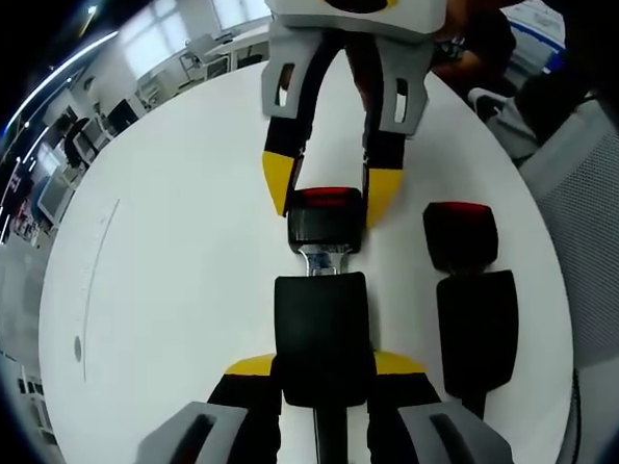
What's the depth to the surface at x=396, y=239 in centimeters?
Answer: 15.0 cm.
Measure the straight-line distance from the surface at x=294, y=427 to the surface at x=396, y=239. Answer in centimeters.
Answer: 15.0 cm.
What's the range from the camera to the surface at x=293, y=85 in centimeters?
Answer: 10.8 cm.
Would the surface at x=185, y=131 be farther from the viewpoint than the surface at x=293, y=310?
Answer: Yes.
I'd like to know how much farther the surface at x=453, y=187 is than the surface at x=384, y=269 from where the camera is. Answer in centimeters.
Answer: 2.1 cm.
Give me the range from the camera to the surface at x=294, y=427. Answer in centimeters.
Answer: 10.1 cm.
